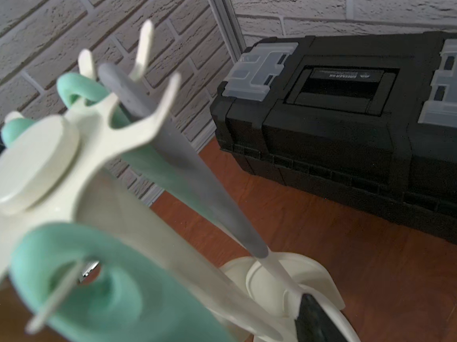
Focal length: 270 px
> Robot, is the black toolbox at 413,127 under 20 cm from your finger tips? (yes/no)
No
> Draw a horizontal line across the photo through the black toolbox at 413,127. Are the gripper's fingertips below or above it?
Below
